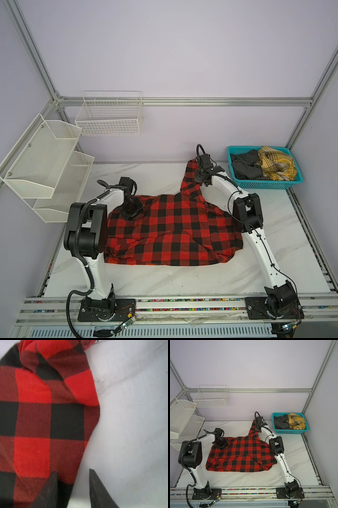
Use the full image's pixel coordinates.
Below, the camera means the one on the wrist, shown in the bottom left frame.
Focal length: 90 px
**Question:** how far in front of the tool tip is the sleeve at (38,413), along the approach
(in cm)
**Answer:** Looks like 3.9 centimetres.

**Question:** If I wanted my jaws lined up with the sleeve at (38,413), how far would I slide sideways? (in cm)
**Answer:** It's 3.8 centimetres left.

